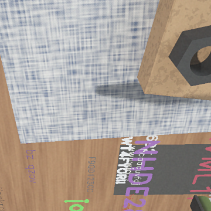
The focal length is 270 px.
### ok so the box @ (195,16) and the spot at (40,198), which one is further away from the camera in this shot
The spot at (40,198)

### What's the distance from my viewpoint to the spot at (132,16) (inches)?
8 inches

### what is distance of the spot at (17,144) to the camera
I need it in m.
0.26 metres

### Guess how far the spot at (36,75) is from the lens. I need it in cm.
22 centimetres

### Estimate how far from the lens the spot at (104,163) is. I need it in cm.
28 centimetres

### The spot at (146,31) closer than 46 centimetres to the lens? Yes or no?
Yes

